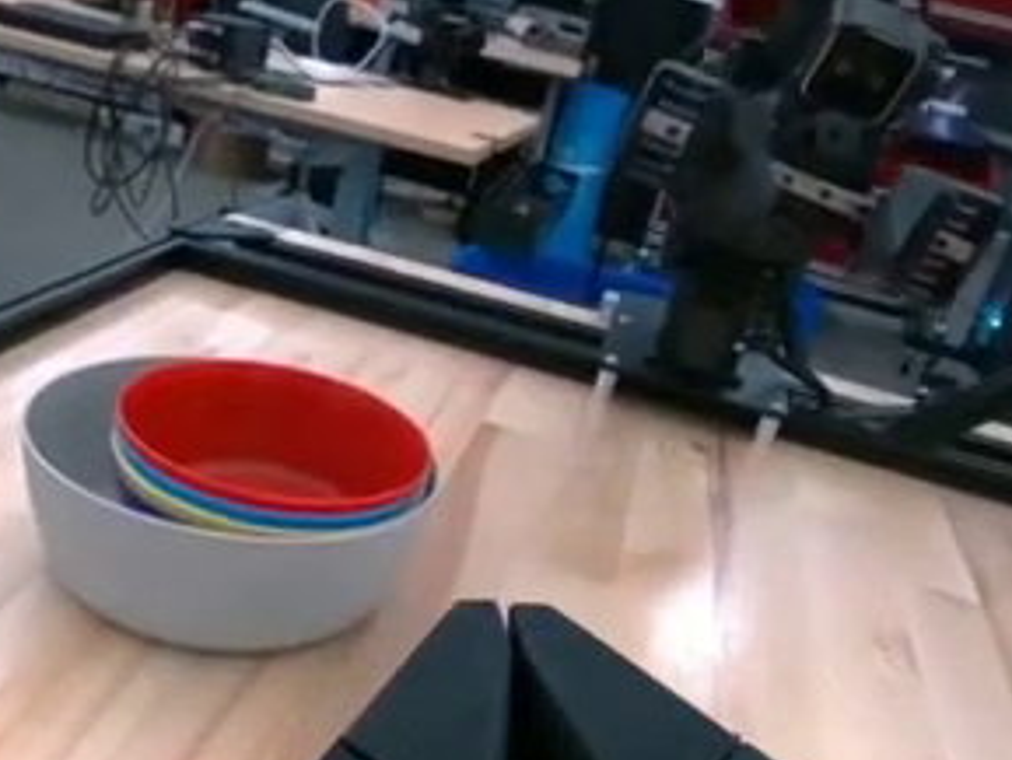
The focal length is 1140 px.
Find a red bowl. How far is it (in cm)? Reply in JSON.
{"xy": [260, 432], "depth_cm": 47.7}
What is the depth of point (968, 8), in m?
3.417
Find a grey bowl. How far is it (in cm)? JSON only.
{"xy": [222, 593], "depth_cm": 38.2}
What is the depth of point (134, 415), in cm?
42.4
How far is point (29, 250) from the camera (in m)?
3.230
